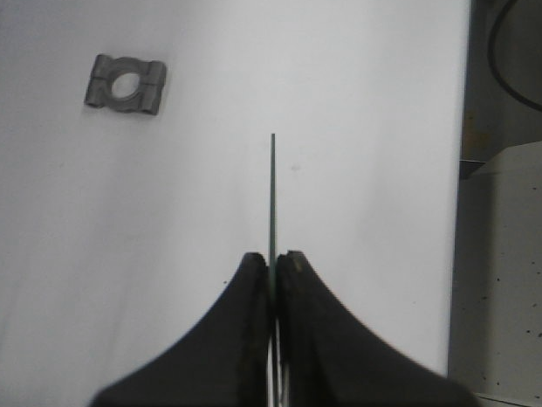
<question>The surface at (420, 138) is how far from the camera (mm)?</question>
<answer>About 297 mm from the camera.</answer>
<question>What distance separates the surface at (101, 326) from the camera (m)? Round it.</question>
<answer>About 0.29 m.</answer>
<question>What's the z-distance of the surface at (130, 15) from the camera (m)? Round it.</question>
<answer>Estimated at 0.33 m.</answer>
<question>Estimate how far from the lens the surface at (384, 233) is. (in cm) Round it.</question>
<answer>29 cm or so.</answer>
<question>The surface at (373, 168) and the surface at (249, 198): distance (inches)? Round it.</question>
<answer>Looks like 3 in.</answer>
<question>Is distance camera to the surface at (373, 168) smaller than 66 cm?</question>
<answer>yes</answer>
